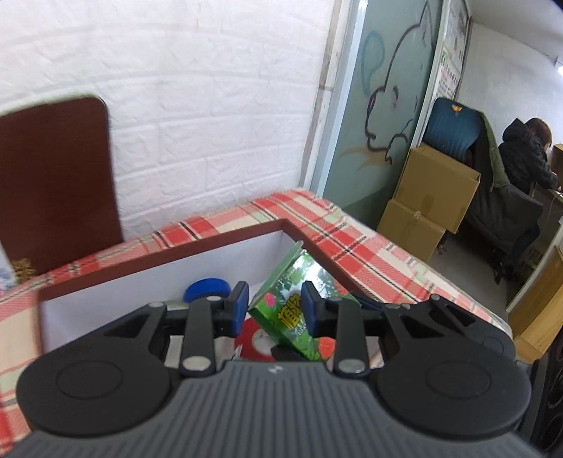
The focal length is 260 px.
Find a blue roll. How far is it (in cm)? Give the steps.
Location: (206, 289)
Edges: (184, 293), (229, 285)
Size in the image = √((229 − 184)² + (293 − 285)²) = 46 px
True size ≈ 5.0 cm
Distance from the camera = focal length × true size / size in the image = 260 × 5.0 / 46 = 28.3 cm
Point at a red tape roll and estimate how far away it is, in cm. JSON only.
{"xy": [255, 338], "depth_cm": 26.7}
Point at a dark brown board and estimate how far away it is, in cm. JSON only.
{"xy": [53, 183], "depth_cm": 25.2}
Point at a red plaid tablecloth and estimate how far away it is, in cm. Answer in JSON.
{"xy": [334, 226], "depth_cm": 50.3}
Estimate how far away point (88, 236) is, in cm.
32.6
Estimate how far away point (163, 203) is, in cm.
43.7
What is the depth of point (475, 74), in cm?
147.7
